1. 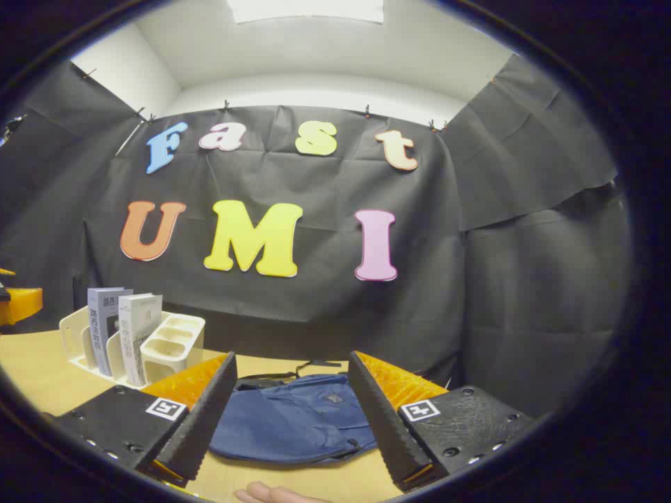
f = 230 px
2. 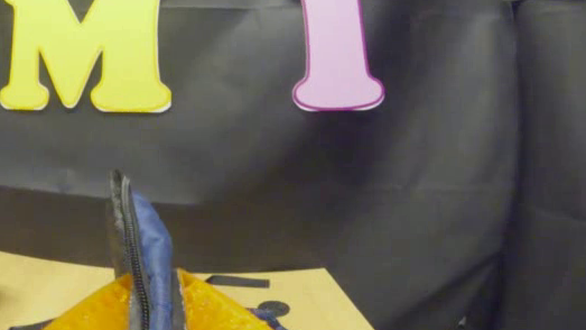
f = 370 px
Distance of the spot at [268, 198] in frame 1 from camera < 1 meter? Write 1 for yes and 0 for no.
1

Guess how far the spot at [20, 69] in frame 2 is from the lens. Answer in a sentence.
I'd estimate 0.538 meters.

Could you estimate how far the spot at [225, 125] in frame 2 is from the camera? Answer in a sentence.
The spot at [225, 125] in frame 2 sits about 0.617 meters away.

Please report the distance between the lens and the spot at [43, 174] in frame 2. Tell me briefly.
Depth: 0.568 meters.

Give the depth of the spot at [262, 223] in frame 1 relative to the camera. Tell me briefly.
Roughly 0.834 meters.

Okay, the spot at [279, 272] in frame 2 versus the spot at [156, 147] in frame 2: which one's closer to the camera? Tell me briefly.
the spot at [156, 147] in frame 2

